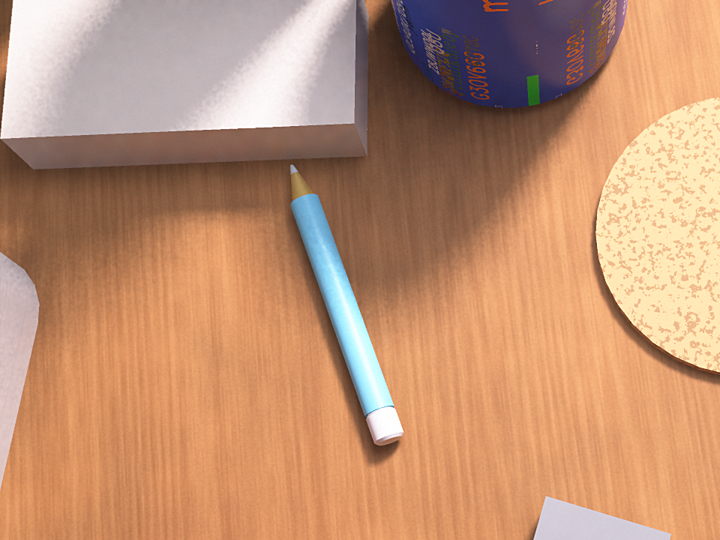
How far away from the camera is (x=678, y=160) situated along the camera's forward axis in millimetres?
442

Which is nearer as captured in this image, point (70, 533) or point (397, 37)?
point (70, 533)

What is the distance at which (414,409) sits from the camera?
43.6 cm

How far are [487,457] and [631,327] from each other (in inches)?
2.46

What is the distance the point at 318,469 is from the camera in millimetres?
435

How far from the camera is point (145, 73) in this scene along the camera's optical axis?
0.450 meters

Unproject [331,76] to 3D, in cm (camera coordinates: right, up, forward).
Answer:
(-0.9, 6.3, 44.0)

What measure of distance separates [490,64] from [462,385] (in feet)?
0.338

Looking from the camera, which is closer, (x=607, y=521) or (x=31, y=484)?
(x=607, y=521)

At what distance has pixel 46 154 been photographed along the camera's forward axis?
0.465 m

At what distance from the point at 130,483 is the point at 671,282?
0.615 feet

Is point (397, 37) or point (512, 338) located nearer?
point (512, 338)

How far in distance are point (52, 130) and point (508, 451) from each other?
184 mm

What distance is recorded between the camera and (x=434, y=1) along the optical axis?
393mm

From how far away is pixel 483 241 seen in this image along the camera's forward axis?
0.448 metres

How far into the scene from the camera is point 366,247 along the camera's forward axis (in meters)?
0.453

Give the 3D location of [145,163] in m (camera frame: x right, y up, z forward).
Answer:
(-0.075, 0.037, 0.472)

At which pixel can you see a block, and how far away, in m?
[185,81], 0.447 m
